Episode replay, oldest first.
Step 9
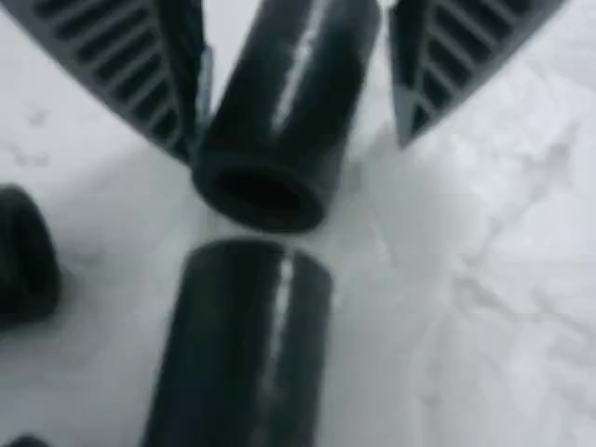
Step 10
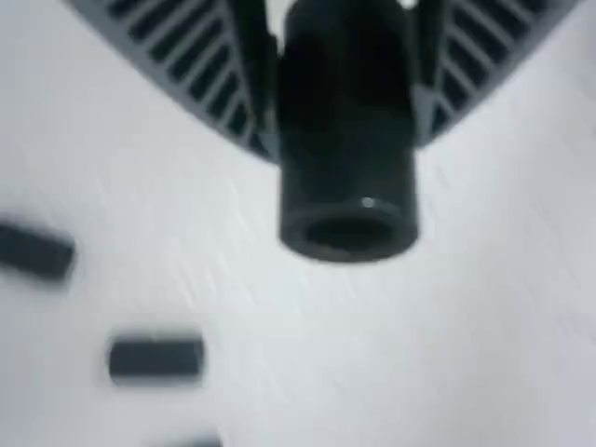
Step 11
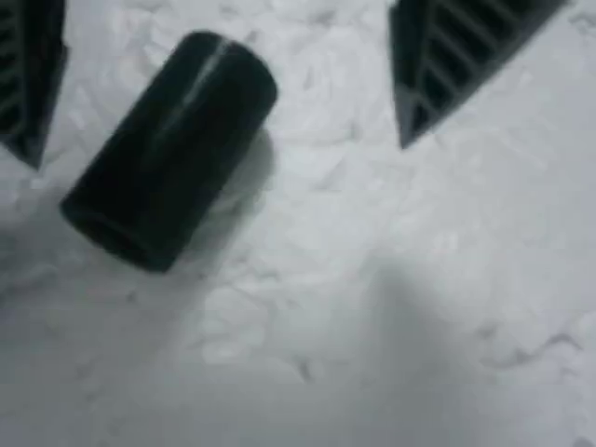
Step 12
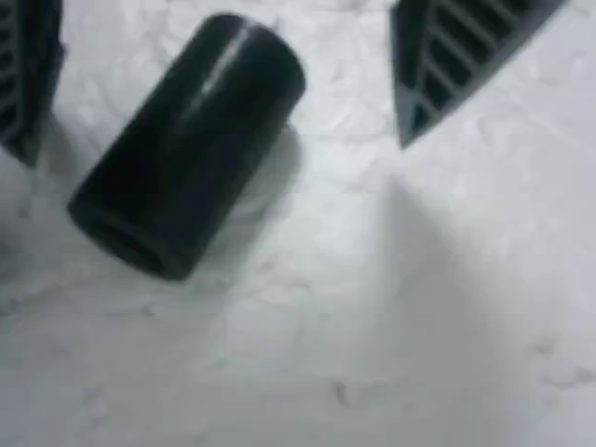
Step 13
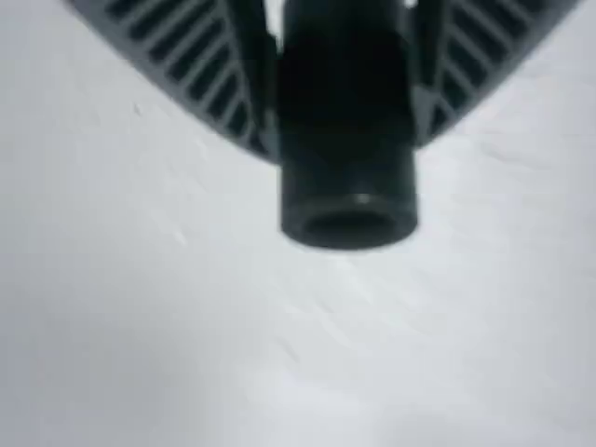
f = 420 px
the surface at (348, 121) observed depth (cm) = 7.4
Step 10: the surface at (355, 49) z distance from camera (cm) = 8.6
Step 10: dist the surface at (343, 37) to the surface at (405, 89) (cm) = 1.7
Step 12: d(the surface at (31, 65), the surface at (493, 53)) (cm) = 9.0
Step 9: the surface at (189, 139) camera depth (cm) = 12.8
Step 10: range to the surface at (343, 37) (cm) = 8.6
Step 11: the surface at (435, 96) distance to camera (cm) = 8.3
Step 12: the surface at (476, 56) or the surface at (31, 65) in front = surface at (476, 56)
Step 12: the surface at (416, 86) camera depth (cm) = 8.3
